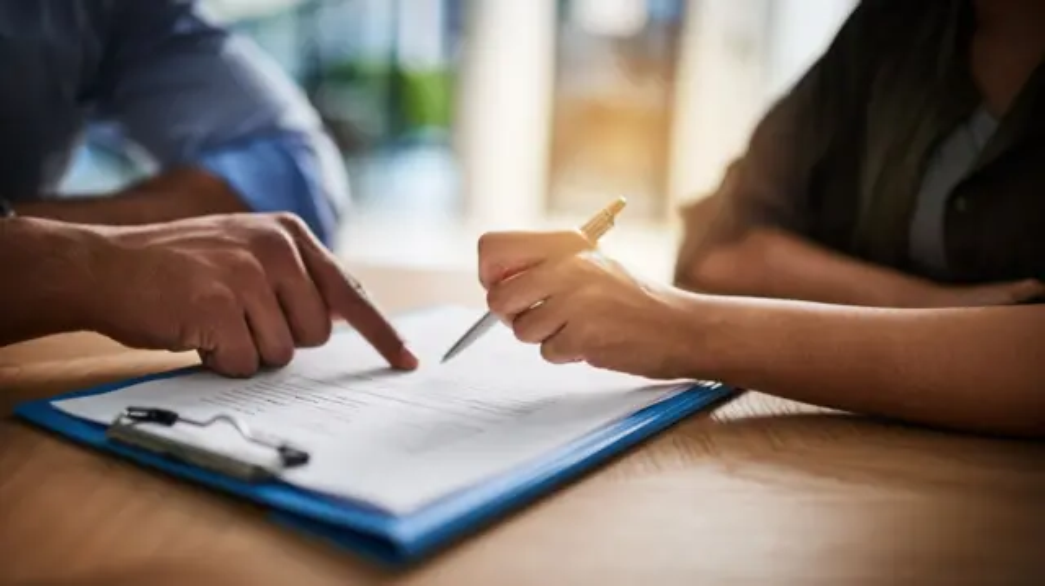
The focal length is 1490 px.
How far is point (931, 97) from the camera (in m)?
1.14
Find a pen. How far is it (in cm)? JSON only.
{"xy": [585, 230], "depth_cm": 91.8}
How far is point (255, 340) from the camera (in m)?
0.90
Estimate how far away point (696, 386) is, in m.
0.87
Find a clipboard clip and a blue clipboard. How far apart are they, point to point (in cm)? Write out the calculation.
Clipboard clip: at (203, 456), depth ≈ 71.4 cm
Blue clipboard: at (373, 521), depth ≈ 65.3 cm
Offset across the image ≈ 9.0 cm
Depth offset = 71.4 - 65.3 = 6.1 cm
Total distance = sqrt(offset across the image^2 + depth offset^2) = sqrt(9.0^2 + 6.1^2) = 10.9 cm
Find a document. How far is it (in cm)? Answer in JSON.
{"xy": [397, 410], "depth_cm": 80.9}
